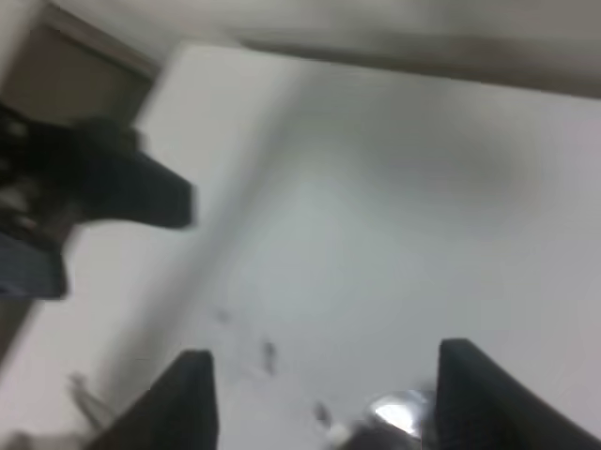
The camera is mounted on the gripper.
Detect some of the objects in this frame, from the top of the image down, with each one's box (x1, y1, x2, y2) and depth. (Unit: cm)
1. small dark object: [215, 308, 232, 325]; 42.9 cm
2. small dark object: [263, 341, 278, 376]; 37.2 cm
3. shiny silver metal object: [367, 390, 435, 441]; 23.0 cm
4. small dark object: [314, 402, 333, 428]; 31.5 cm

